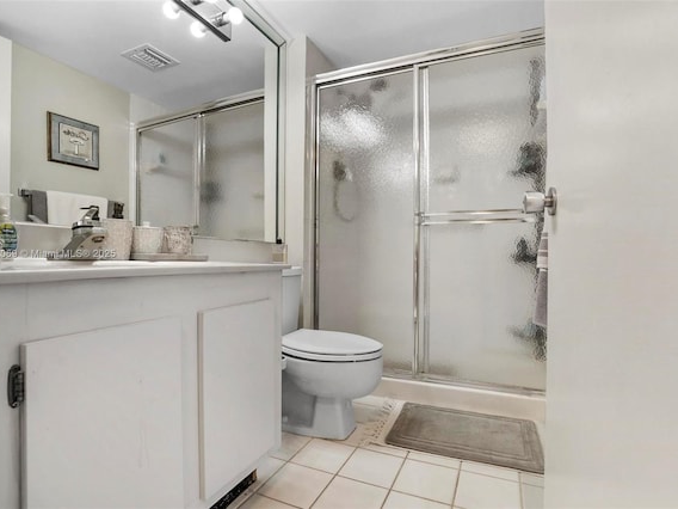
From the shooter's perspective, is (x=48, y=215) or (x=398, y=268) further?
(x=398, y=268)

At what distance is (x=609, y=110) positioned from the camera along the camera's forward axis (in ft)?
1.39

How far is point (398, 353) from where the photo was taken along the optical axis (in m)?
2.06

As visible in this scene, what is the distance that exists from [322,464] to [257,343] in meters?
0.62

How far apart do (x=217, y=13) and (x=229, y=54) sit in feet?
0.57

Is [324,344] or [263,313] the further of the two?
[324,344]

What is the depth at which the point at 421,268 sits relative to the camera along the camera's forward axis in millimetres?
2009

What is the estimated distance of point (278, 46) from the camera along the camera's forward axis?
2046mm

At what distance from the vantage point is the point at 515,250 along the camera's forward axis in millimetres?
1826

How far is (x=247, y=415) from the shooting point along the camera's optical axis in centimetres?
107

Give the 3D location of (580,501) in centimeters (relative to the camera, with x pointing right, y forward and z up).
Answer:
(35, 50, -35)

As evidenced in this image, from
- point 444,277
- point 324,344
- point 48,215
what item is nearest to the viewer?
point 48,215

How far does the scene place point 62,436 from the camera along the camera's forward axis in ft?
2.05

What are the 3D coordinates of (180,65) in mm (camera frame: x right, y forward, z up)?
(-669, 1498, 801)

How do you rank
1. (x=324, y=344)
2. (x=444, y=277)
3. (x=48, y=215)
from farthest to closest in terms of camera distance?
(x=444, y=277)
(x=324, y=344)
(x=48, y=215)

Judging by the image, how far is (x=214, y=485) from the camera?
94cm

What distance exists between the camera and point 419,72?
1998mm

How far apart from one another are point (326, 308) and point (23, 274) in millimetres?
1711

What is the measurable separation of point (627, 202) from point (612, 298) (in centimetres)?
11

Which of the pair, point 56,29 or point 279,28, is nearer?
point 56,29

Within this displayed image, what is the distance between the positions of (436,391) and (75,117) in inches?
77.0

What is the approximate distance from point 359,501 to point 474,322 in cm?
110

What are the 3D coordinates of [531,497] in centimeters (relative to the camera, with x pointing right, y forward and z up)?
(65, 116, -81)
